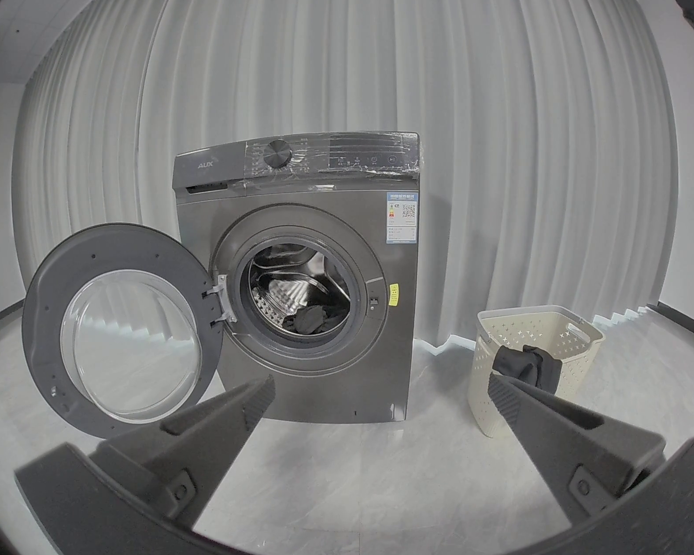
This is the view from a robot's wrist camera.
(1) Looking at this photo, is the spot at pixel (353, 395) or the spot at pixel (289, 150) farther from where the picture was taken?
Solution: the spot at pixel (353, 395)
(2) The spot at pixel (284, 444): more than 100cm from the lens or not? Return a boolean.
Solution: false
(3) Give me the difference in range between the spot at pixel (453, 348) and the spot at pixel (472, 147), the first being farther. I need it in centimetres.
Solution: approx. 26.6cm
